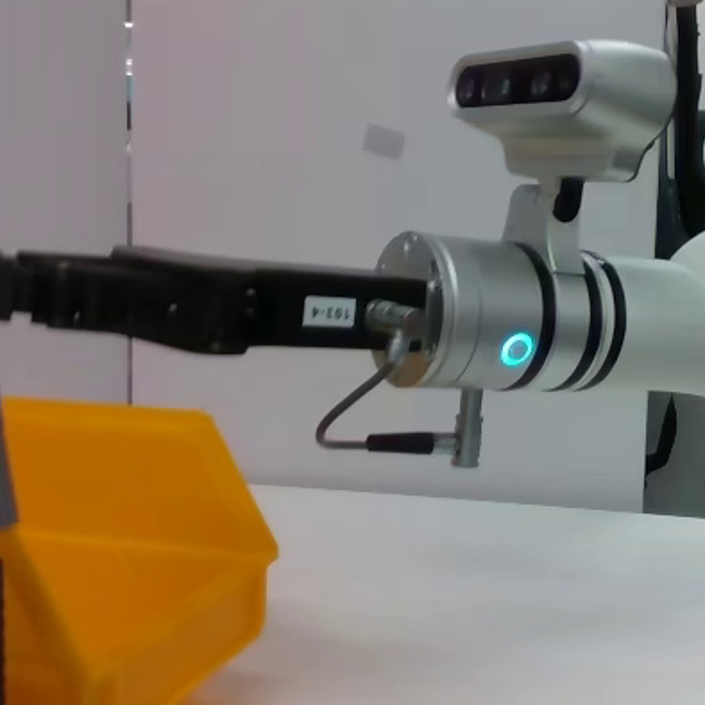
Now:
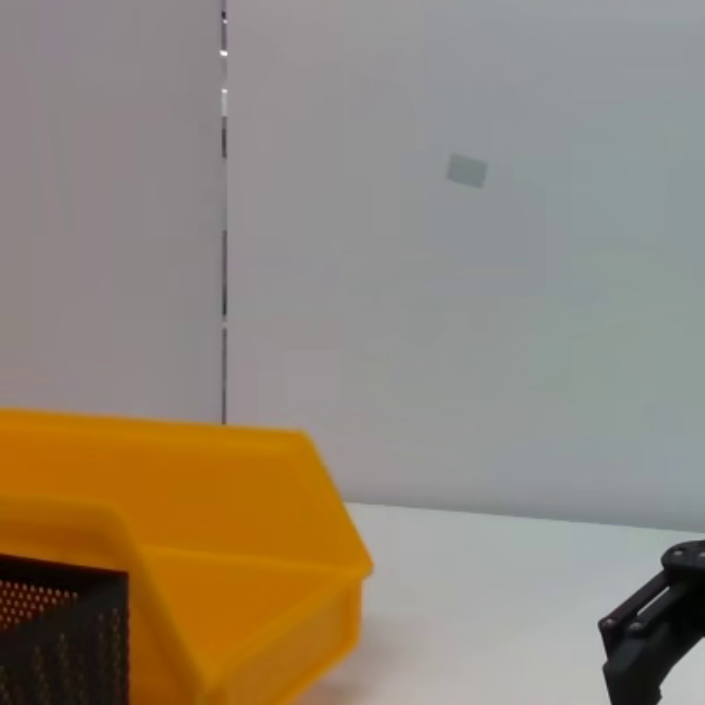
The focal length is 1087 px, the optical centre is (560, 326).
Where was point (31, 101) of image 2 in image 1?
out of view
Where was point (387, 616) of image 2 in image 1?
[298, 602]
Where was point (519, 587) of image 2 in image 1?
[437, 570]
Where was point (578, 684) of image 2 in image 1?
[494, 668]
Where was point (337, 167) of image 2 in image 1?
[248, 138]
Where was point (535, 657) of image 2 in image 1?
[451, 641]
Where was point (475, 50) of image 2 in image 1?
[392, 19]
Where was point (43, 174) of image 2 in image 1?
out of view
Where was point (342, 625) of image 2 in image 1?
[245, 612]
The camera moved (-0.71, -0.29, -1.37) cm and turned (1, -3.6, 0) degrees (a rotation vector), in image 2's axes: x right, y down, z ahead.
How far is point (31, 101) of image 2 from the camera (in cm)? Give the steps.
Same point in image 1: out of view, so can't triangulate
Depth by eye ~ 65.0 cm
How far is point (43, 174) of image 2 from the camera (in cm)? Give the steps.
Same point in image 1: out of view, so can't triangulate
Depth by eye ~ 66.5 cm
